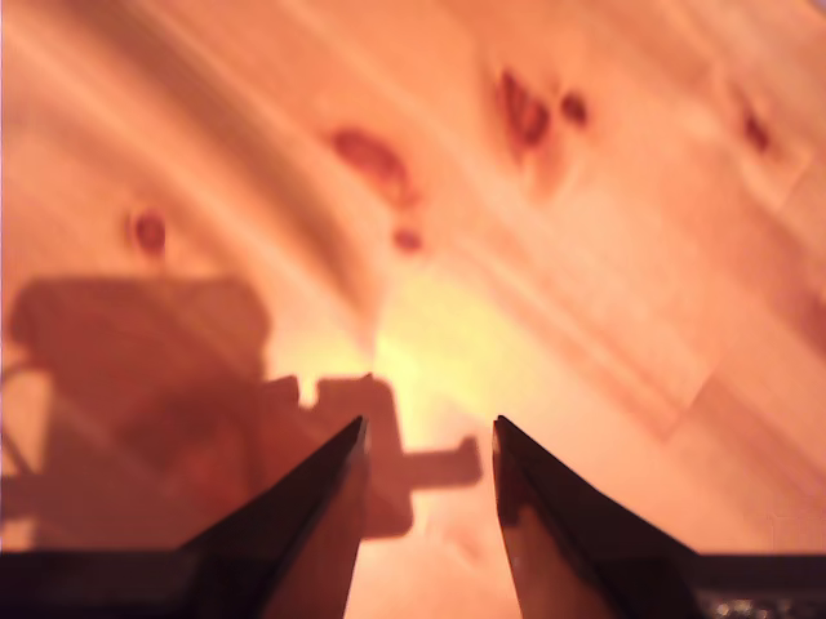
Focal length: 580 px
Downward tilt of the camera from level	73 deg
